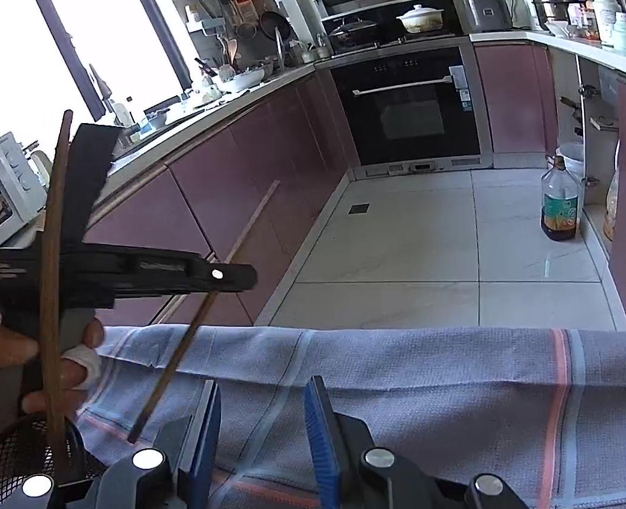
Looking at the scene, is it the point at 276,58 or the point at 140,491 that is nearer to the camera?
the point at 140,491

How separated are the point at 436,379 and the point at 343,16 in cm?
247.8

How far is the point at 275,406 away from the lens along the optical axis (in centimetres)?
20.5

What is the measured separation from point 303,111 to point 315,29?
954 millimetres

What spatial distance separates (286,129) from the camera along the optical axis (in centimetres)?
164.9

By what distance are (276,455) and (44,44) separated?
73.76 inches

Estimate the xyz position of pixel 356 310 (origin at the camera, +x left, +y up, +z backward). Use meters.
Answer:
(-0.163, -0.204, -1.360)

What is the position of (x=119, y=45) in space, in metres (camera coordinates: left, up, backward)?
(0.992, 1.196, -1.584)

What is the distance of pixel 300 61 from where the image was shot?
2222 mm

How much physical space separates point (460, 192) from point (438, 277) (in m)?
0.705

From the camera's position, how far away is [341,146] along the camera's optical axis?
88.14 inches

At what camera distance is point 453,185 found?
194.4 centimetres

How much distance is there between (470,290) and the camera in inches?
49.93

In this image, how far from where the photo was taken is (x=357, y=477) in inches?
2.73

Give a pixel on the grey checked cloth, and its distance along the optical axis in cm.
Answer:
(467, 400), 16.2 cm

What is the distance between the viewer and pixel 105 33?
1491mm

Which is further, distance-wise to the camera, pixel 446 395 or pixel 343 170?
pixel 343 170

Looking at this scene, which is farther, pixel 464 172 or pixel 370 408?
pixel 464 172
